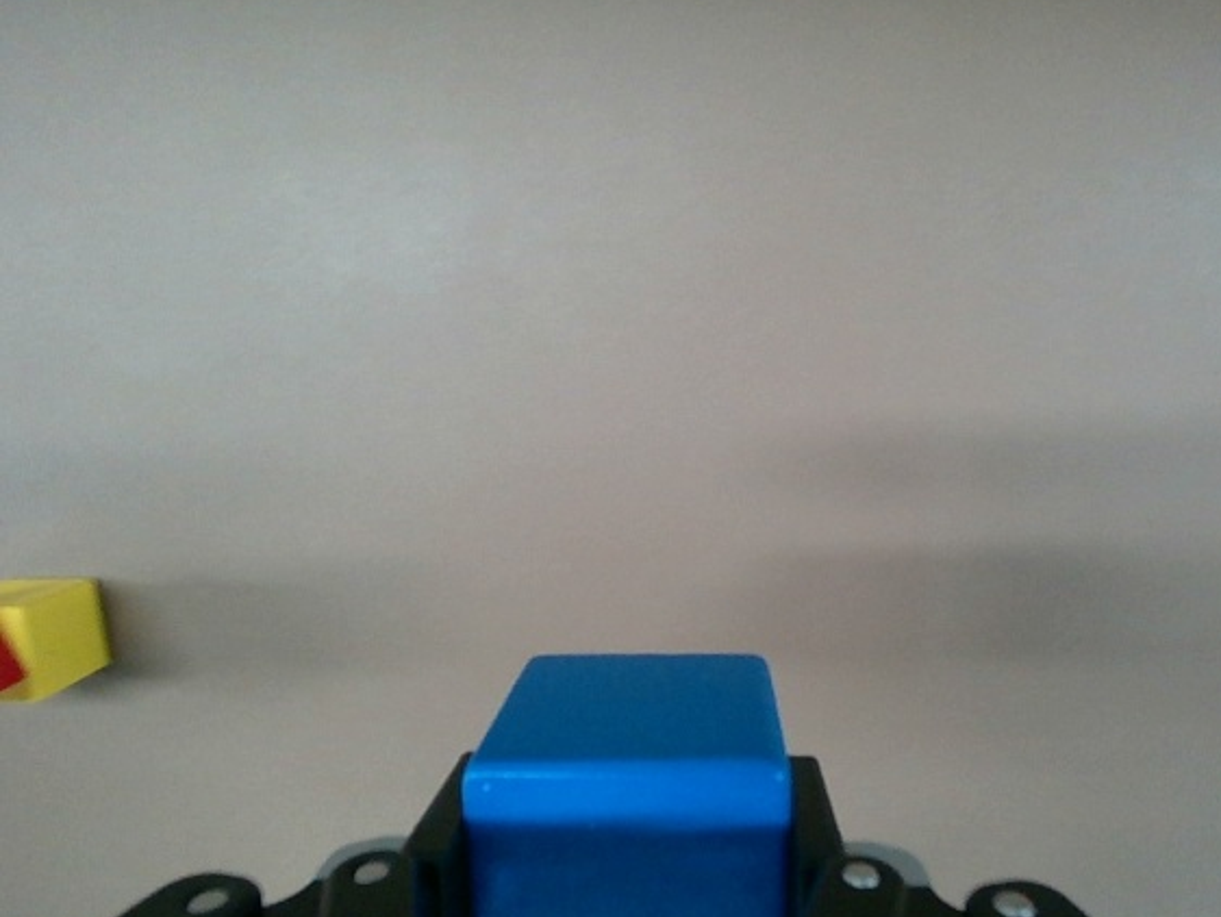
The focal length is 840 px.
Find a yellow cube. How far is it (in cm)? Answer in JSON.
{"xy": [55, 635], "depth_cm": 41.6}
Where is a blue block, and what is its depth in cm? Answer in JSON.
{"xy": [624, 831], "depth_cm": 12.7}
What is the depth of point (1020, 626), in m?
0.432
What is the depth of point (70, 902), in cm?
48.3
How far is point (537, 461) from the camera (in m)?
0.421
